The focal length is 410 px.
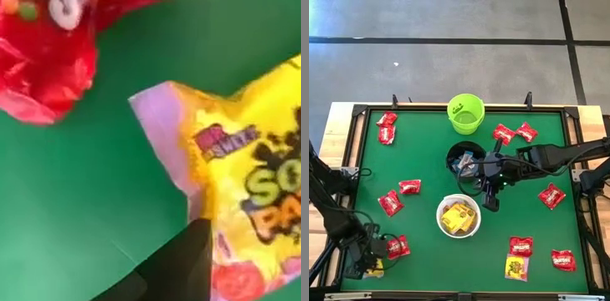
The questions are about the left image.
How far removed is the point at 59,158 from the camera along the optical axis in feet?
0.394

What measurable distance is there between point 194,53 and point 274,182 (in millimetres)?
44

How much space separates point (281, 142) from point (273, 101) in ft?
0.036

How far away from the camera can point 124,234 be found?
0.422 ft

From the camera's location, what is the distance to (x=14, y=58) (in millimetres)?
102

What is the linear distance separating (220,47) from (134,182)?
0.047 m

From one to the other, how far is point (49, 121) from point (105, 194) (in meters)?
0.027

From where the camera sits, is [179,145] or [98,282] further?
[98,282]

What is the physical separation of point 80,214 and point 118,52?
0.048m

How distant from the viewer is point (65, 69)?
105 millimetres

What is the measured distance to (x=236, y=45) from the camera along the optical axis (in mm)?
118

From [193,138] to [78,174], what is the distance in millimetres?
39

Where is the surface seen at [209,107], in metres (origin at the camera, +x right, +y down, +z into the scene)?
(0.015, -0.010, 0.100)

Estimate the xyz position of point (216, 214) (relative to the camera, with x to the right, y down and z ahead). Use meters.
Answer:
(0.018, 0.017, 0.106)

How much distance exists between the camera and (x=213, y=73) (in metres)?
0.119

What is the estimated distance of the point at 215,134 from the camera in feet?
0.326

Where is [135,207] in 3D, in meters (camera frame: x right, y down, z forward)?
(-0.004, 0.018, 0.127)

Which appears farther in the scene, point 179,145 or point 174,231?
point 174,231

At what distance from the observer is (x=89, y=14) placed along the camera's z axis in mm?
100

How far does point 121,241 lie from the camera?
129 mm

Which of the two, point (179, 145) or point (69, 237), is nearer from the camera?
point (179, 145)
